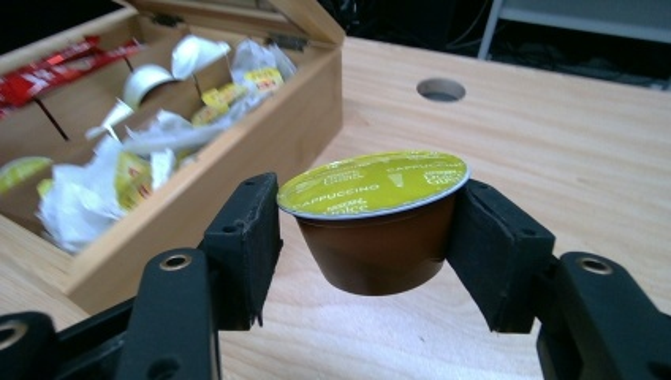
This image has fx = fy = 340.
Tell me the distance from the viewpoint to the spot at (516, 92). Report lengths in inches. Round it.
Roughly 14 inches
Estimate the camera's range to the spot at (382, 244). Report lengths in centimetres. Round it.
Roughly 8 centimetres
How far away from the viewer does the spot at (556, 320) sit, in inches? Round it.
Roughly 3 inches
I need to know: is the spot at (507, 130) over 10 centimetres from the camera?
Yes
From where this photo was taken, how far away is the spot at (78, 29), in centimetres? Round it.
Roughly 31 centimetres
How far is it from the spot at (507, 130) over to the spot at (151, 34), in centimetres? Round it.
Roughly 35 centimetres
